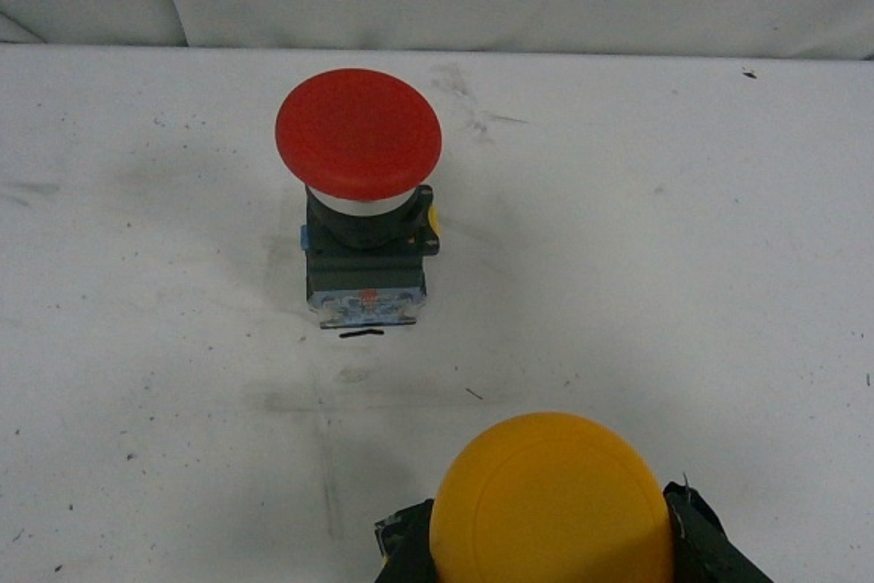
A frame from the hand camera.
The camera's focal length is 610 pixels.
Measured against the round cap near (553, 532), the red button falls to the left in the image.
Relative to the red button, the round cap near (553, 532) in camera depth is closer.
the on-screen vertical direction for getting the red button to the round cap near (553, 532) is down
